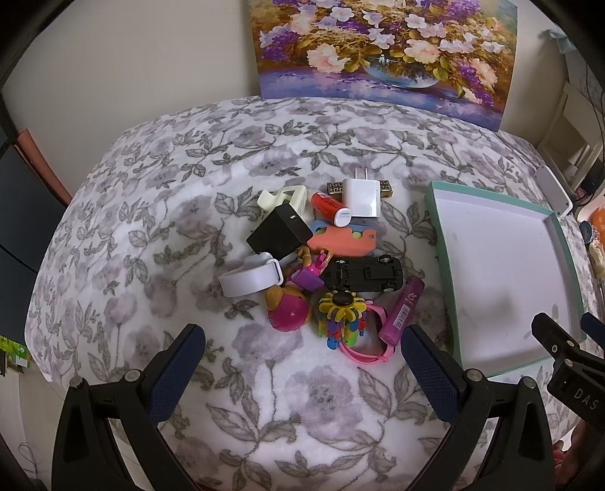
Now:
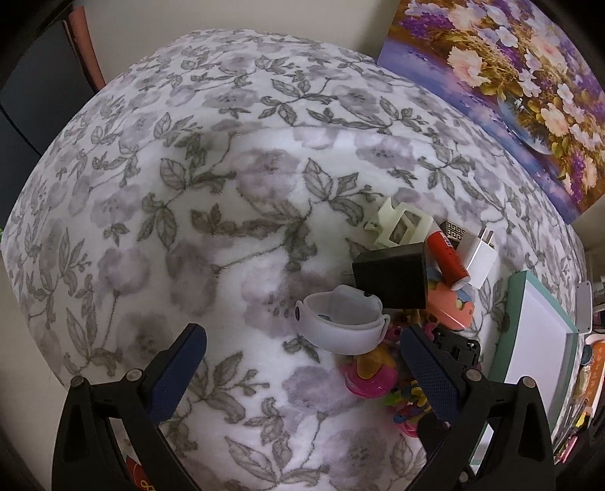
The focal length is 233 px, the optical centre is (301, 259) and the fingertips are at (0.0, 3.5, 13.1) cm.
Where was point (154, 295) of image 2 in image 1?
[141, 314]
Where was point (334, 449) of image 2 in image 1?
[296, 395]
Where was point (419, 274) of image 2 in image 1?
[280, 222]
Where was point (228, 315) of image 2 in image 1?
[187, 308]
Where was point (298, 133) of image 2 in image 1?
[206, 180]
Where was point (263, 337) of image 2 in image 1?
[211, 314]
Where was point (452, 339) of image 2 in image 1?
[360, 263]
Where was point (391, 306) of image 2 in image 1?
[283, 256]
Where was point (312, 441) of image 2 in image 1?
[271, 389]
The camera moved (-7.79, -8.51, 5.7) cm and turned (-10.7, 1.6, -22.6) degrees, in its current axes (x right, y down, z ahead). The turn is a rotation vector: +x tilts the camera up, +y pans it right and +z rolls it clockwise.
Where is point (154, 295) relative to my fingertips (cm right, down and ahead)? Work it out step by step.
Same point in image 1: (141, 314)
Lens distortion: too large to triangulate
Estimated depth ≈ 16.7 cm
Right of the camera ≈ -12.5 cm
Down from the camera ≈ 3.0 cm
From the fingertips = (right, down, depth) - fingertips = (-12.5, 3.0, 16.7) - (0.0, 3.5, 13.1) = (-12.5, -0.5, 3.6) cm
Between the fingers? no
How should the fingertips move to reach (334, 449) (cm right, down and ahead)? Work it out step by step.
Same point in image 1: (296, 395)
Lens distortion: too large to triangulate
Estimated depth ≈ 14.6 cm
Right of the camera ≈ 2.8 cm
Down from the camera ≈ 16.0 cm
From the fingertips = (right, down, depth) - fingertips = (2.8, 16.0, 14.6) - (0.0, 3.5, 13.1) = (2.8, 12.5, 1.5) cm
Between the fingers? no
